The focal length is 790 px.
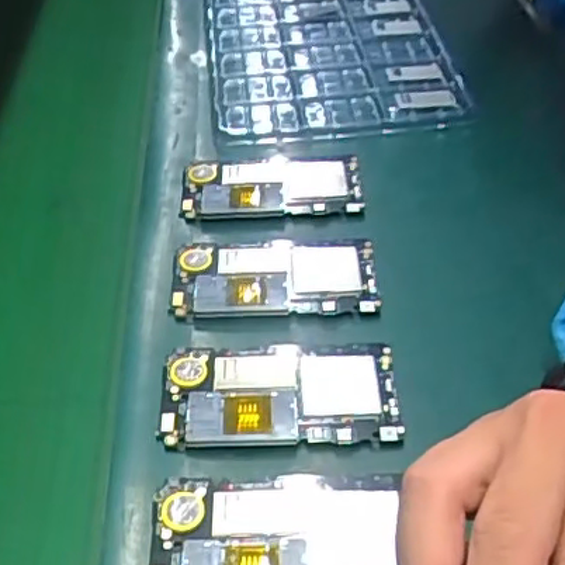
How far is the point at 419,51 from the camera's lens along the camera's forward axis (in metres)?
0.71

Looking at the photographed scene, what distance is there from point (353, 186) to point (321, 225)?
4.1 cm

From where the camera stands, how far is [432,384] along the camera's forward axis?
1.407 feet

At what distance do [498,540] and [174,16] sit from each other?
25.85 inches

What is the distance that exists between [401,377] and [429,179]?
20.1cm

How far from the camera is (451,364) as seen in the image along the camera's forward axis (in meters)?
0.44

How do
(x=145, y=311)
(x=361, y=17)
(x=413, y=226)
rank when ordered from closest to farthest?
(x=145, y=311) < (x=413, y=226) < (x=361, y=17)

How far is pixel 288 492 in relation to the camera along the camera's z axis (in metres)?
0.38

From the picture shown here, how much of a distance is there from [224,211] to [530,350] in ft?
0.72

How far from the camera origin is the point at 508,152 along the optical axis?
0.61 meters

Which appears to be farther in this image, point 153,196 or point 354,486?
point 153,196

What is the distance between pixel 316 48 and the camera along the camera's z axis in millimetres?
711

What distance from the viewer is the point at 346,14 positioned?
76.1cm

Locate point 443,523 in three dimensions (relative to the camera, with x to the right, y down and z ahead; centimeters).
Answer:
(4.9, 7.4, 24.3)

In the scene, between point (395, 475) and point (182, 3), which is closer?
point (395, 475)

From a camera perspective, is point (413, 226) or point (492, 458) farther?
point (413, 226)

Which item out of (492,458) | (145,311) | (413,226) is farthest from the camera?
(413,226)

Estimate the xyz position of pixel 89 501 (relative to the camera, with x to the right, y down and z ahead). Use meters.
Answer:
(-0.095, 0.107, 0.379)

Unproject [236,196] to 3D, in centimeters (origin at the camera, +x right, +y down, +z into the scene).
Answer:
(-3.2, -6.0, 54.8)

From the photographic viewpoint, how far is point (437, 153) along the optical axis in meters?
0.60

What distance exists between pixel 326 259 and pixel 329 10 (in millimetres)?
364

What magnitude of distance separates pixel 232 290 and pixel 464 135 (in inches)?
9.68

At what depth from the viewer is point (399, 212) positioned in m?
0.54
